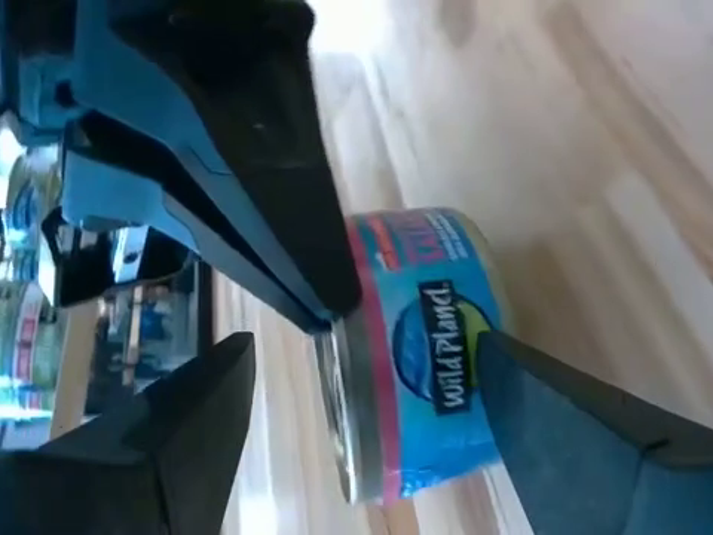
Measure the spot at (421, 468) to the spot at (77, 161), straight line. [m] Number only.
0.11
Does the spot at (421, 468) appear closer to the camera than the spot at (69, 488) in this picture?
No.
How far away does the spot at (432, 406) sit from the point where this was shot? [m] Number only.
0.10
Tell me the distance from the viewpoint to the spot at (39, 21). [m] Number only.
0.10
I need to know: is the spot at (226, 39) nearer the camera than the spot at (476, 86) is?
Yes.
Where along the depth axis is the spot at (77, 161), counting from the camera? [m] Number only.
0.11
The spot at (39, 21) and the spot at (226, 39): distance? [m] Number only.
0.04
